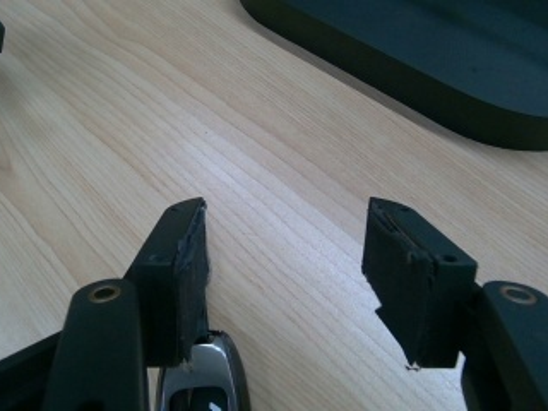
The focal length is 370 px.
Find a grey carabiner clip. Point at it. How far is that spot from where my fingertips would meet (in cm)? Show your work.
Where the fingertips would meet: pixel (283, 226), depth ~ 11.2 cm
Grey carabiner clip: pixel (202, 386), depth ~ 15.8 cm
Forward = object depth - fingertip depth = 15.8 - 11.2 = 4.6 cm
Right of the fingertips ~ -3.1 cm
Down from the fingertips ~ 7.0 cm
Straight-line distance = sqrt(forward**2 + right**2 + down**2) = sqrt(4.6**2 + (-3.1)**2 + 7.0**2) = 8.9 cm
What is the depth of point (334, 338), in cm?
17.9
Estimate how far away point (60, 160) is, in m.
0.24
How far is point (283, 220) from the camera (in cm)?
20.7
